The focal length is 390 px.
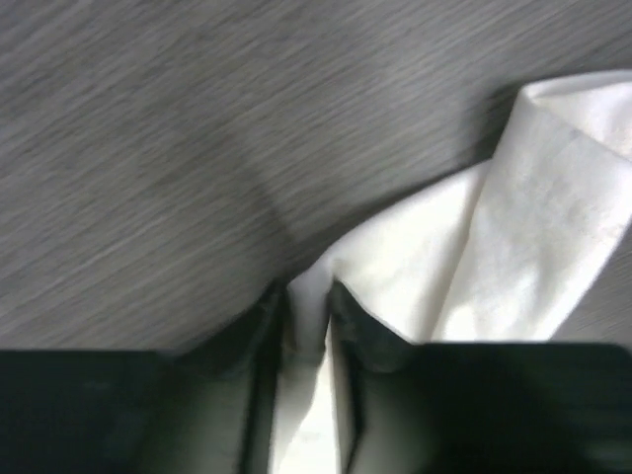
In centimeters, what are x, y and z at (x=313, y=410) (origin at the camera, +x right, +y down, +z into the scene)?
(-0.2, 7.7, 17.4)

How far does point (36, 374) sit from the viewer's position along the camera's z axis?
33 mm

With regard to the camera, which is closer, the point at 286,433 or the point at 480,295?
the point at 480,295

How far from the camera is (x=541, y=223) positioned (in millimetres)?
125

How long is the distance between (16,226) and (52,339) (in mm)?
49

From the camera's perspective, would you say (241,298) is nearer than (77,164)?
No

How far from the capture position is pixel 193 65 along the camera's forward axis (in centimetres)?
12.3

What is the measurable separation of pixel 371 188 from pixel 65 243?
0.376 feet

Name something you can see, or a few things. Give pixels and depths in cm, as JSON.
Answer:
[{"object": "cream fabric", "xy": [523, 237], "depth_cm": 12.9}]

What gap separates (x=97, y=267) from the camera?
0.479 ft

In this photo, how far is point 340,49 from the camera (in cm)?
12.4

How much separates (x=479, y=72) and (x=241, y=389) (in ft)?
0.409

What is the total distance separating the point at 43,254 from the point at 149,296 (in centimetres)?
4.1

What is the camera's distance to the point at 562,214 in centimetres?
12.2

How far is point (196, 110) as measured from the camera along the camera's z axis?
0.128 m

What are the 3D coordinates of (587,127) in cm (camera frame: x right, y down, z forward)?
(8.5, -3.5, 12.1)

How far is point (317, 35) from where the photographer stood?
122mm

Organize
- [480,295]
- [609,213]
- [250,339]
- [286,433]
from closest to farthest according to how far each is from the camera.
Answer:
[250,339] < [609,213] < [480,295] < [286,433]
